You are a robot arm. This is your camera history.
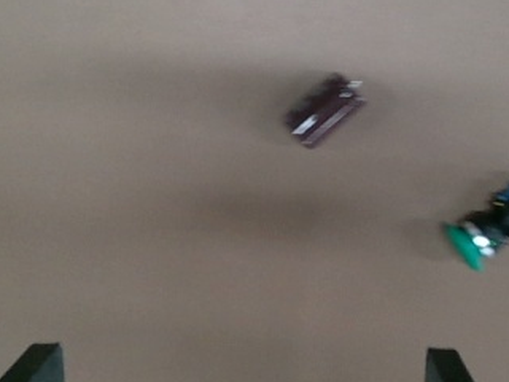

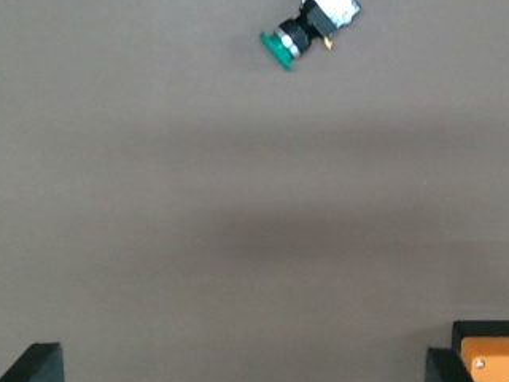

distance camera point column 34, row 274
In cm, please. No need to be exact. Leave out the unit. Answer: 57
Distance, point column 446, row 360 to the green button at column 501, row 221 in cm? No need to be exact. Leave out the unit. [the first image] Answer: 32
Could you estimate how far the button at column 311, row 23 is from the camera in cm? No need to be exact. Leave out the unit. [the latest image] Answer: 47
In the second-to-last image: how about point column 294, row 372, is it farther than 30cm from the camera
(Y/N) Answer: Y.
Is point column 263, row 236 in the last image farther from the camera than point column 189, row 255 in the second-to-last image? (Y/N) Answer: Y.
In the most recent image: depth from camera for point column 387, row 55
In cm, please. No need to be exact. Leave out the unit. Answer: 50
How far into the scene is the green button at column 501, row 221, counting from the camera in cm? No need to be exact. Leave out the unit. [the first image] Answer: 43
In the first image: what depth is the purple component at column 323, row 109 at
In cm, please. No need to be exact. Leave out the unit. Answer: 41
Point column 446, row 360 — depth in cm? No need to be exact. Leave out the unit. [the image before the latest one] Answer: 14
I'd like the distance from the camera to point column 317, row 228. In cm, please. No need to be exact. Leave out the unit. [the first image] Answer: 46
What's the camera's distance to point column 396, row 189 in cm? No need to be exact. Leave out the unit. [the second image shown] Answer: 53
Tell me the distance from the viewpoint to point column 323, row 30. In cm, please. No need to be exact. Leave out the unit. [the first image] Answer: 42
